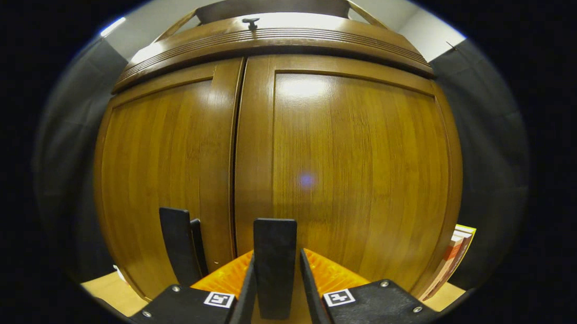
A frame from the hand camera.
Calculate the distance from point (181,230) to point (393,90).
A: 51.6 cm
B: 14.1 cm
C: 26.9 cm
C: 26.9 cm
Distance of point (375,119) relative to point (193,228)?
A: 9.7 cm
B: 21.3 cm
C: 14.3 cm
B: 21.3 cm
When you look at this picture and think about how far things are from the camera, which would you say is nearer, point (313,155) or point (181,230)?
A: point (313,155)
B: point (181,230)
B: point (181,230)
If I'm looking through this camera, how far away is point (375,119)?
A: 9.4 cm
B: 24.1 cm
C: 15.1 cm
C: 15.1 cm
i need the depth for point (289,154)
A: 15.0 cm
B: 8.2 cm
A: 15.0 cm
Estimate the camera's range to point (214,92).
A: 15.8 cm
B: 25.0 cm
A: 15.8 cm
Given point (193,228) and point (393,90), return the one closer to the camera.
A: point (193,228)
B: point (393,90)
A: point (193,228)
